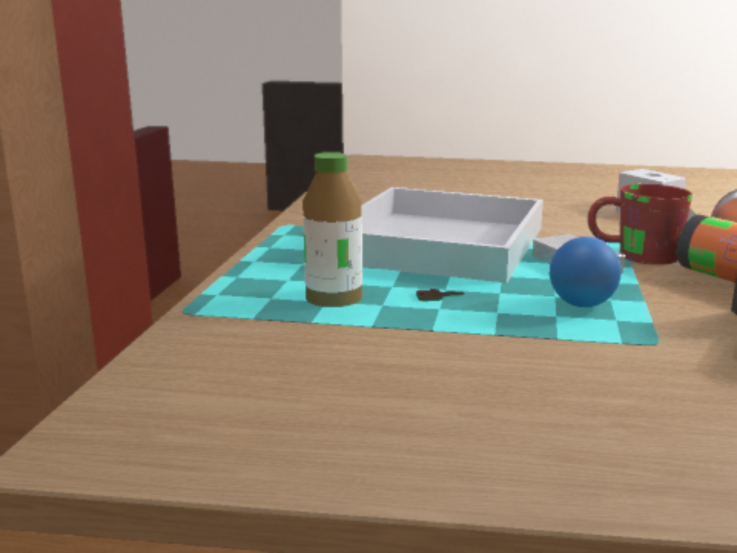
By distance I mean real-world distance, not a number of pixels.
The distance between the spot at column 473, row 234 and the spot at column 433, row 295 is 23 centimeters.
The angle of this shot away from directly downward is 71 degrees.
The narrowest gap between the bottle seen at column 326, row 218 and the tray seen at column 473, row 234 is 7 centimeters.
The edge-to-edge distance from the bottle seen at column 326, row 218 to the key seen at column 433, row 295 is 5 centimeters.
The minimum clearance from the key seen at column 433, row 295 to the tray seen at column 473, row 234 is 5 centimeters.
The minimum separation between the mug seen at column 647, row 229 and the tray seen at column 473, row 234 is 6 centimeters.
